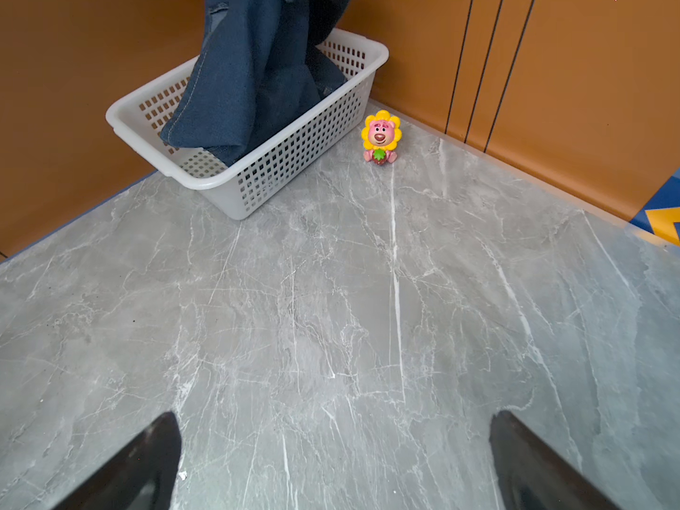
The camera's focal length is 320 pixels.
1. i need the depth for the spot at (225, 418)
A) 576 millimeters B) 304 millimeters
B
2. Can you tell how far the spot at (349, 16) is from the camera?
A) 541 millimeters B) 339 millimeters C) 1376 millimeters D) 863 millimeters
A
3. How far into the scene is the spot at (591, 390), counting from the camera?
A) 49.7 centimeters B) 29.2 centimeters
B
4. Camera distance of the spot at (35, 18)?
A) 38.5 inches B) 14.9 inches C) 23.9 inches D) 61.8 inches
B
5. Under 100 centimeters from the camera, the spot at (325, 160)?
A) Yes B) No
A
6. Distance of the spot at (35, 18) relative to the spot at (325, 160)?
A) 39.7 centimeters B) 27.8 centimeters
A
